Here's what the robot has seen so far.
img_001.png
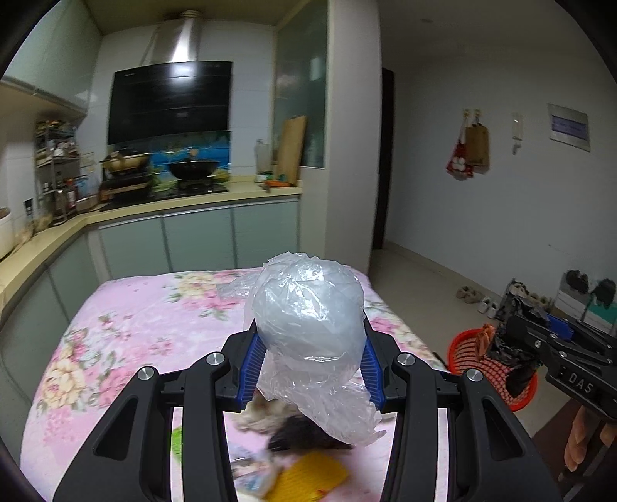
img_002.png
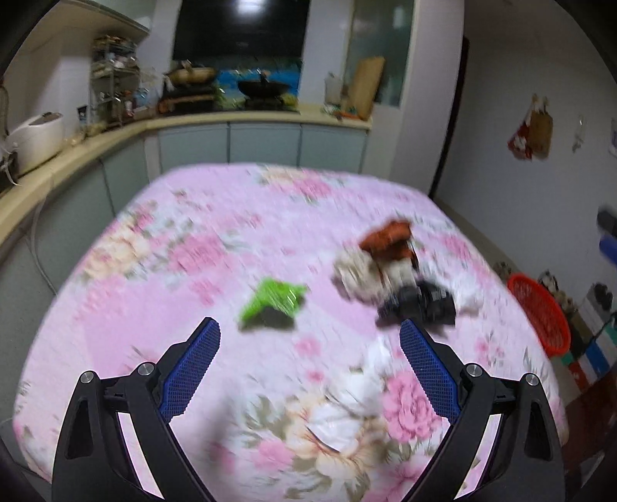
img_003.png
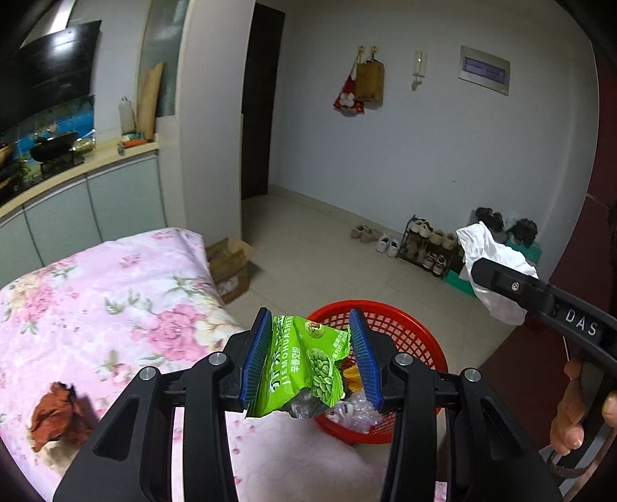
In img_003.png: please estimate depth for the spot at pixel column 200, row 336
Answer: About 0.234 m from the camera.
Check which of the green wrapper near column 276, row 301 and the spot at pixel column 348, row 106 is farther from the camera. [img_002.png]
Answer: I'd go with the spot at pixel column 348, row 106.
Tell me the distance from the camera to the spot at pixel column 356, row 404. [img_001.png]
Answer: About 0.088 m from the camera.
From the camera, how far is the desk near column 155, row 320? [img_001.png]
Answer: About 0.355 m from the camera.
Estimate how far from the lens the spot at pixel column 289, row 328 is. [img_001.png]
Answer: The depth is 0.085 m.
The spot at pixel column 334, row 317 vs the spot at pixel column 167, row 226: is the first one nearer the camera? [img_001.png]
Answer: Yes
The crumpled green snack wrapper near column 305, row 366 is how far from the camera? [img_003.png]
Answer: About 0.087 m.
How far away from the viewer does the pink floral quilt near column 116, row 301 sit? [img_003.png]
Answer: It's about 0.247 m away.
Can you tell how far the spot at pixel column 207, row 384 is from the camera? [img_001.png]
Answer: 0.060 m, roughly.
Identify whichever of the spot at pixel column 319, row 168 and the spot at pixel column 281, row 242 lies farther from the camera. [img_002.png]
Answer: The spot at pixel column 319, row 168 sits farther back.
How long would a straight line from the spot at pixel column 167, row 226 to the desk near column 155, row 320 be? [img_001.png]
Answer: roughly 0.817 m
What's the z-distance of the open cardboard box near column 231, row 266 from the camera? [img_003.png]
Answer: Roughly 1.084 m from the viewpoint.
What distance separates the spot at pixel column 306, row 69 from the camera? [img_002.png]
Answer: It's 1.296 m away.
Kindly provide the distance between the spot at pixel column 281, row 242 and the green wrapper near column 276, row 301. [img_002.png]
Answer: They're about 0.129 m apart.
